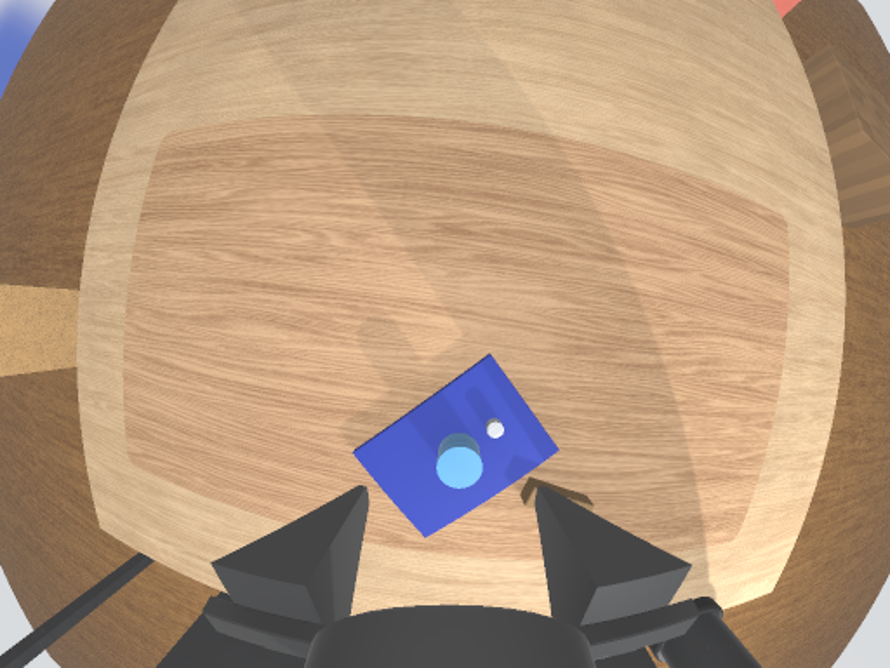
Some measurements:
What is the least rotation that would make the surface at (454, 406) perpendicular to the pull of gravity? About 0 degrees.
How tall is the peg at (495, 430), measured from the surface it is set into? About 1.0 cm.
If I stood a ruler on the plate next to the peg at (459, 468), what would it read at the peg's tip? About 2.9 cm.
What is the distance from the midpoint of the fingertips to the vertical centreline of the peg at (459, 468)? About 3.0 cm.
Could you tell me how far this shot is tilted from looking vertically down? About 2 degrees.
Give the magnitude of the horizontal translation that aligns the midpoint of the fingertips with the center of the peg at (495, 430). About 3.1 cm.
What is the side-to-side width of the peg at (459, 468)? About 2.8 cm.
